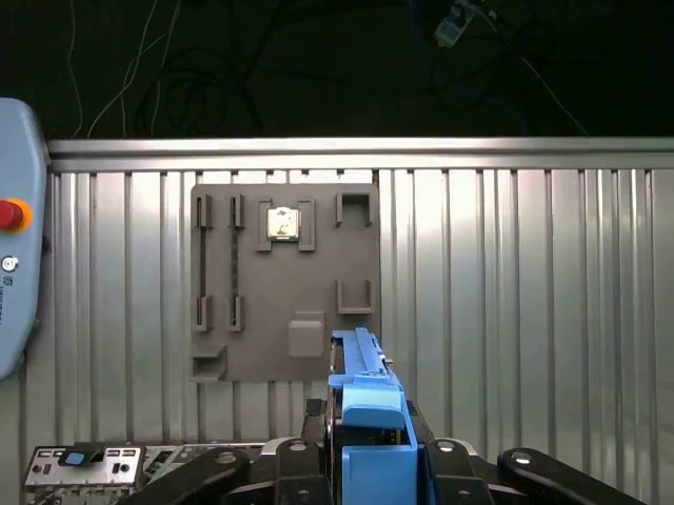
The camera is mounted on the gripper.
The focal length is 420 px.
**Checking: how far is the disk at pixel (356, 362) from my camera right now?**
Roughly 7.0 inches.

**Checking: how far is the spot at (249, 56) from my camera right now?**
Roughly 51.2 inches.

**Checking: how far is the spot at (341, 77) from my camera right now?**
Roughly 51.5 inches.

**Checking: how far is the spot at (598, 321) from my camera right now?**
Roughly 18.8 inches.

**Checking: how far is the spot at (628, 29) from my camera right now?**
Roughly 52.4 inches.

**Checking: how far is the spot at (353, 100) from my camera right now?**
Roughly 51.5 inches.

